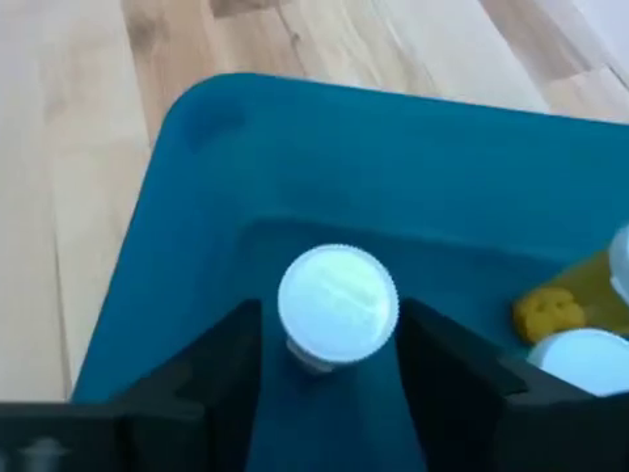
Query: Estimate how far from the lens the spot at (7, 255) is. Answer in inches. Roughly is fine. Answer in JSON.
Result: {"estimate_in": 6}
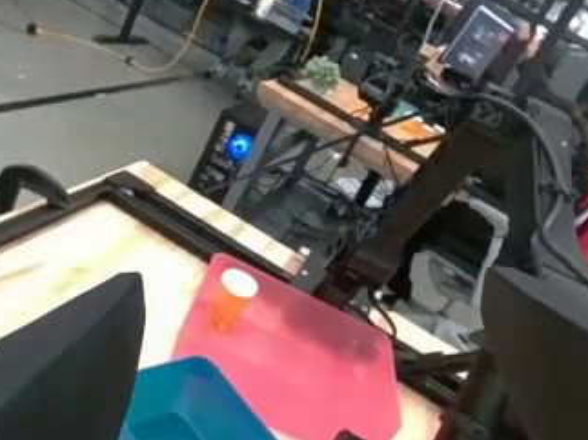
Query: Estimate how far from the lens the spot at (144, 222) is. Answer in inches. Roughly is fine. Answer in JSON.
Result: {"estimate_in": 34}
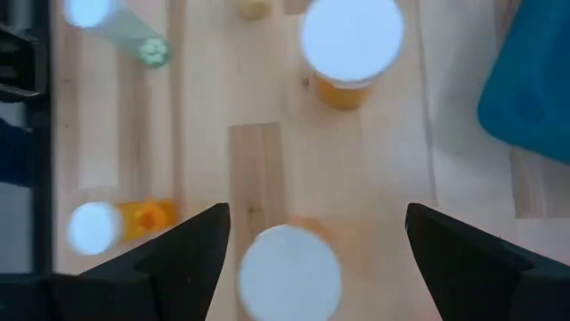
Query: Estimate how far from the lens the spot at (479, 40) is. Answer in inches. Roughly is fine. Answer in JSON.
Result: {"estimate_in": 7}
